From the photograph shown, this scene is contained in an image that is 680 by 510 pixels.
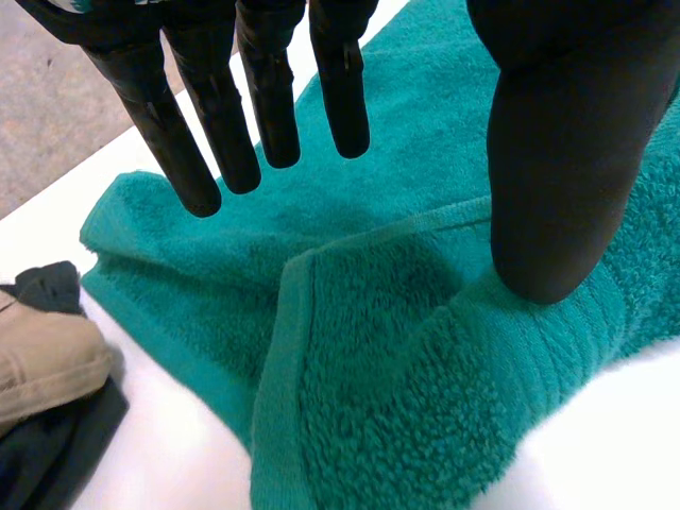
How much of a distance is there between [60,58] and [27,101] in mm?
59

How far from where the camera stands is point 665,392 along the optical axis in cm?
15.2

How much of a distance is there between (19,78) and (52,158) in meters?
0.088

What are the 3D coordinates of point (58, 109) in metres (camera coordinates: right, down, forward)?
(-0.323, -0.170, 0.473)

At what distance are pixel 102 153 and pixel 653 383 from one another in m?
0.554

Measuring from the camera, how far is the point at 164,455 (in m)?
0.193

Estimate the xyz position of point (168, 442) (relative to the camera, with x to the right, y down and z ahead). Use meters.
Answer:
(-0.082, 0.087, 0.197)

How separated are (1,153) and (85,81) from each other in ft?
0.398

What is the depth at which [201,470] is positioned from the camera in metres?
0.186

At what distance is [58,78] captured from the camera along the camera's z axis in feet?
1.510

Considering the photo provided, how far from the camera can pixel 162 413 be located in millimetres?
206

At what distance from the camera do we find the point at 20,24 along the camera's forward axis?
1.388 feet

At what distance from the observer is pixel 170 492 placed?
182 millimetres

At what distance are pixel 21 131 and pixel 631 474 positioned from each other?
0.595m

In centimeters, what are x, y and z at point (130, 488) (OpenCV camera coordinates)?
(-9.5, 10.3, 18.5)

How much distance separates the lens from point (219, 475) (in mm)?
182

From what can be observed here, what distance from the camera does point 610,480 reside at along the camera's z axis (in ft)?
0.457
